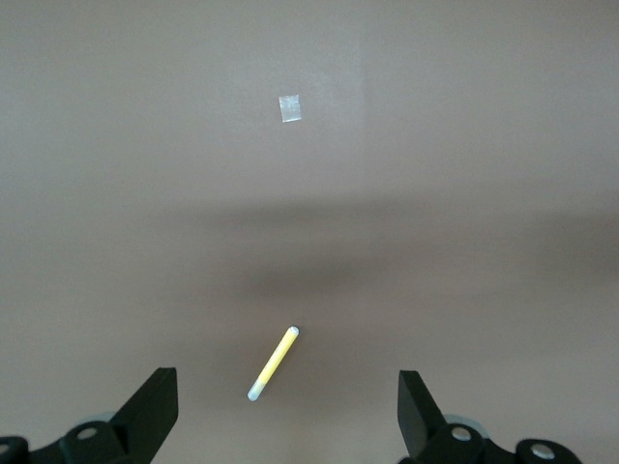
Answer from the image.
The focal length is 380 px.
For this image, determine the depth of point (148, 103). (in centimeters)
46.0 centimeters
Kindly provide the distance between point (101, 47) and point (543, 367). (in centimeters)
74.2 centimeters
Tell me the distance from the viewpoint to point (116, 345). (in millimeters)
545 millimeters
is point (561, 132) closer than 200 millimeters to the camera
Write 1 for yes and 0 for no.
0
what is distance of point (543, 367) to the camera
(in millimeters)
558 millimeters
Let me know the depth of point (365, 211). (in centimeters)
49.6 centimeters
